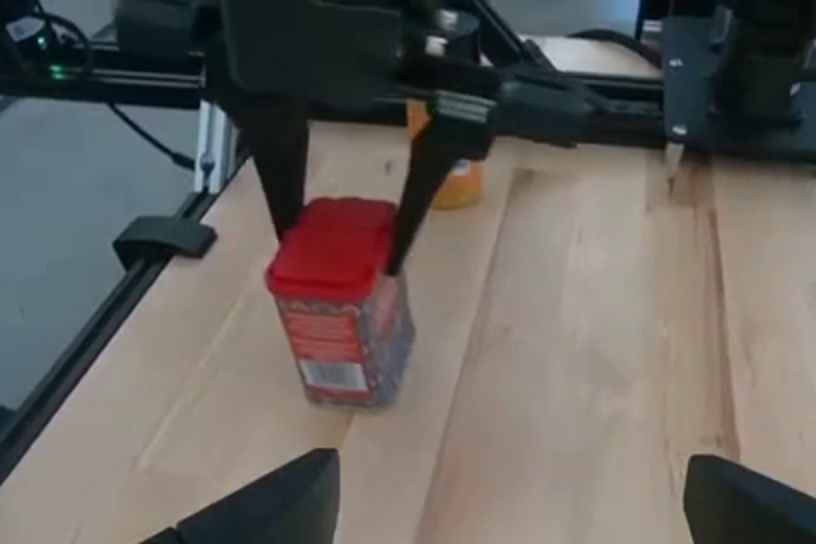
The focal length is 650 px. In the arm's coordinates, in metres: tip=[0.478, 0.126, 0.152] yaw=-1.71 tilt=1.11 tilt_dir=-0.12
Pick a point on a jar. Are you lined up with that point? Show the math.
Jar: at (341, 301)
Spot straight below the gripper: below the image
Error right in the image: about -0.065 m
Error up in the image: about 0.139 m
Image right, in the arm's axes = (cos(yaw), sin(yaw)) = (cos(-1.71), sin(-1.71)) = (-0.139, -0.990)
Image up, in the arm's axes = (-sin(yaw), cos(yaw)) = (0.990, -0.139)
Move = error right * image right + error up * image up = -0.065 * (-0.139, -0.990) + 0.139 * (0.990, -0.139) = (0.147, 0.045) m
New position = tip + move = (0.478, 0.126) + (0.147, 0.045) = (0.625, 0.171) m
Length of the move = sqrt(0.147^2 + 0.045^2) = 0.154 m
Lined up (within 0.02 m)? 0.154 >= 0.02, so no
